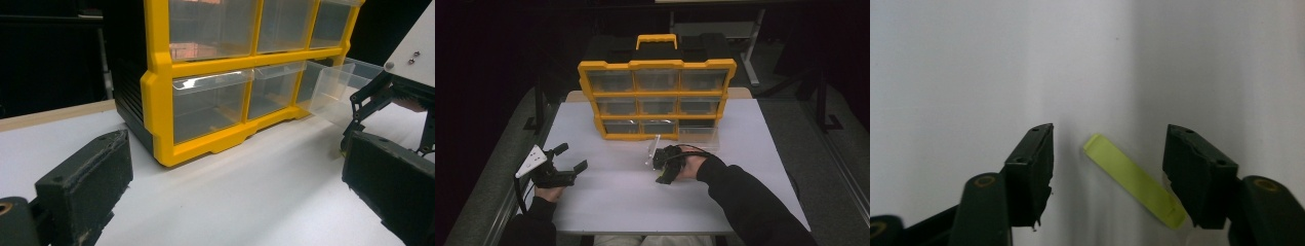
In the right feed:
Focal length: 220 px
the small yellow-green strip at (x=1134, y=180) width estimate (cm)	1.4
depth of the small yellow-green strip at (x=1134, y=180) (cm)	11.5
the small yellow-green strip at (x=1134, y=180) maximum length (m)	0.067
